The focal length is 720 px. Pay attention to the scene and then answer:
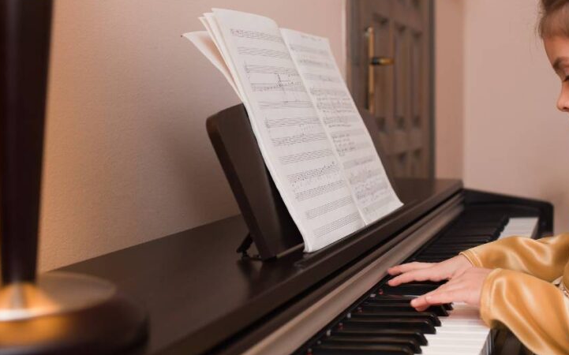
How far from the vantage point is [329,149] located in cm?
141

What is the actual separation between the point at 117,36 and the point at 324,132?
45 cm

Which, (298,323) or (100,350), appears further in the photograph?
(298,323)

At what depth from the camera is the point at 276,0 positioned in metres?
2.11

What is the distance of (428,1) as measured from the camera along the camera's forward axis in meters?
3.92

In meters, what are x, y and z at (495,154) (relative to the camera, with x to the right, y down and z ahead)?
(1.45, -0.16, 4.91)

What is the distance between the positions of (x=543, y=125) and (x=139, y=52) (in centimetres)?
381

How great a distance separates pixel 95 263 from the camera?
121cm

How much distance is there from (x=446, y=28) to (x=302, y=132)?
3.31 m

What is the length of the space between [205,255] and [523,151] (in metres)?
3.96

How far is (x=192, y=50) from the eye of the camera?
168 cm

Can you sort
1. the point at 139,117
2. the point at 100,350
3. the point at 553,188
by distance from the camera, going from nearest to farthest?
the point at 100,350 < the point at 139,117 < the point at 553,188

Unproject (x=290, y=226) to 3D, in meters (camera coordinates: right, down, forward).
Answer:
(0.01, 0.08, 1.25)

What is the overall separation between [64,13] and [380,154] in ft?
2.72

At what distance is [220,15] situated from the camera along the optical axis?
120cm

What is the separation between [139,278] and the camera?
43.0 inches

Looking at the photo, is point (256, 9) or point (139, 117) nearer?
point (139, 117)

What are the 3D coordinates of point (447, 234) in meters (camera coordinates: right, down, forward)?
(0.45, 0.16, 1.99)

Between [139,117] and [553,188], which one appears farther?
[553,188]

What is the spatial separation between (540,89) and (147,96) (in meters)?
3.78

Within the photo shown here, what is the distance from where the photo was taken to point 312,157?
132 cm

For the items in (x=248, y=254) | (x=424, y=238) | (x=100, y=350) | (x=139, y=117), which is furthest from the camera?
(x=424, y=238)

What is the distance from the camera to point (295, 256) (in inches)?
47.5
